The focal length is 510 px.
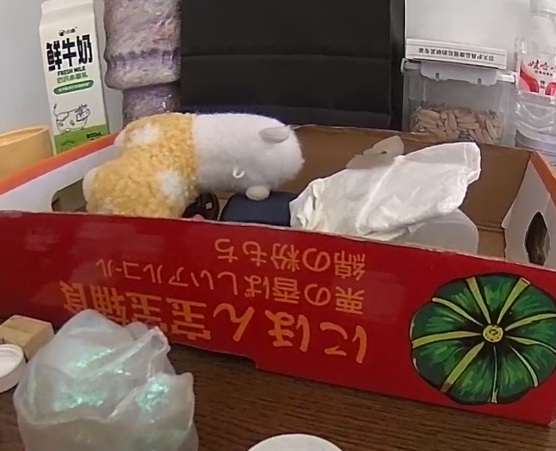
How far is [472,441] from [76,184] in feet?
1.017

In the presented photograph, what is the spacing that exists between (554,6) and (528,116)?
0.147 meters

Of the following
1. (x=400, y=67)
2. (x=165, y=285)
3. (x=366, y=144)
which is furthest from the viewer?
(x=400, y=67)

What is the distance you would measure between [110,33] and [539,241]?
562 mm

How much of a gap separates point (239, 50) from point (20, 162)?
0.275 m

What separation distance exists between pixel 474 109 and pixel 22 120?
76.9 centimetres

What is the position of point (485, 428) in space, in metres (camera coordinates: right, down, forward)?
(0.083, 0.078, 0.179)

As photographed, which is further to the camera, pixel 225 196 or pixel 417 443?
pixel 225 196

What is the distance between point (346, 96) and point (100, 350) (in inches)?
18.18

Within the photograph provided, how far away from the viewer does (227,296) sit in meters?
0.205

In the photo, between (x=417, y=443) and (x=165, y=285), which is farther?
(x=165, y=285)

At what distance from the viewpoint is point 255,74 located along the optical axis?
57.9 centimetres

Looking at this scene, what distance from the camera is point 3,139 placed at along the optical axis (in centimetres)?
50.0

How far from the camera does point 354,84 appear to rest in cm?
53.9

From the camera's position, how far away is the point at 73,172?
35.5 cm

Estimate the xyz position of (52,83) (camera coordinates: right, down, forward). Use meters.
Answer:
(-0.282, -0.196, 0.593)

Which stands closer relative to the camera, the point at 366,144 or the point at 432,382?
the point at 432,382

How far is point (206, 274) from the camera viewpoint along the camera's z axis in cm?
20.4

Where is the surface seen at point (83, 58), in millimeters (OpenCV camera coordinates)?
(-242, -225, 596)

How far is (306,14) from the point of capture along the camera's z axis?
0.534 m

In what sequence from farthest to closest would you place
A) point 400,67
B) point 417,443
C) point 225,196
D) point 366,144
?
point 400,67
point 366,144
point 225,196
point 417,443

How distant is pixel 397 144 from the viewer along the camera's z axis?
25.6 cm

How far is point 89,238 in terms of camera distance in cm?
21.8
